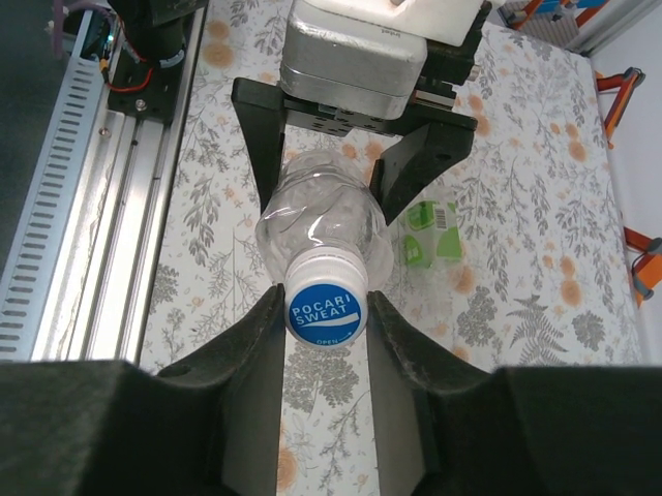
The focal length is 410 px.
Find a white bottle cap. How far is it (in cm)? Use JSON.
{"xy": [325, 278], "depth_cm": 13.4}
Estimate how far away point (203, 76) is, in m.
0.513
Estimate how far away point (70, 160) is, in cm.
43.3
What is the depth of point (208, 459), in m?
0.062
